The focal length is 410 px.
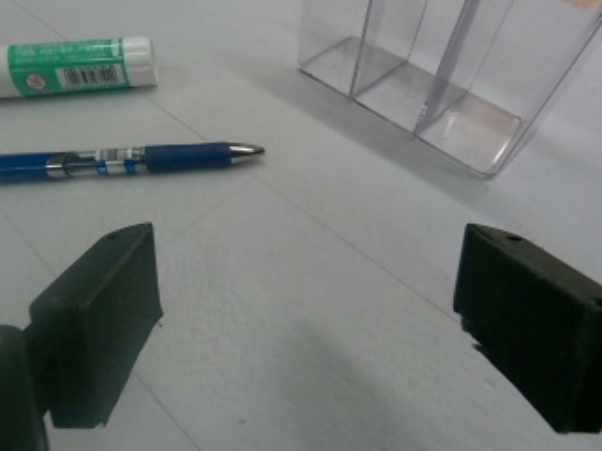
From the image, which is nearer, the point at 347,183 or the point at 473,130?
the point at 347,183

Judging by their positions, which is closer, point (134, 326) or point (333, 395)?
point (134, 326)

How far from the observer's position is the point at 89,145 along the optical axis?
0.199 meters

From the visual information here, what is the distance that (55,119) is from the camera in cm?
21.0

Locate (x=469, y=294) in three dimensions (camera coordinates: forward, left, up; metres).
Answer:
(0.097, -0.038, -0.016)

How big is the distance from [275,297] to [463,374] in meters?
0.072

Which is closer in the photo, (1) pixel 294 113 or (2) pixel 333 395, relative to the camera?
(2) pixel 333 395

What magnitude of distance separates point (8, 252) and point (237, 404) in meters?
0.114

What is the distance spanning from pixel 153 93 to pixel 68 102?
0.047 meters

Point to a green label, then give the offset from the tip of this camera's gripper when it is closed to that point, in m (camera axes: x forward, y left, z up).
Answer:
(53,70), offset (0.092, 0.131, 0.088)

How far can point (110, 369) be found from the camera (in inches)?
2.67

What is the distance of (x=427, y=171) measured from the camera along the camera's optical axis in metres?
0.208

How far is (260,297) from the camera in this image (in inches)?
6.23

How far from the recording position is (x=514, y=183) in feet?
0.684

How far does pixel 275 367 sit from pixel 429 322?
6.1cm

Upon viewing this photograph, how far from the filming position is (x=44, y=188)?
18.1 cm

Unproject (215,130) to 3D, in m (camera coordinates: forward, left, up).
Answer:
(0.213, 0.045, 0.050)

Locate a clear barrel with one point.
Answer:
(93, 158)

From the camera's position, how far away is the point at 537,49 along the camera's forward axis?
0.544ft
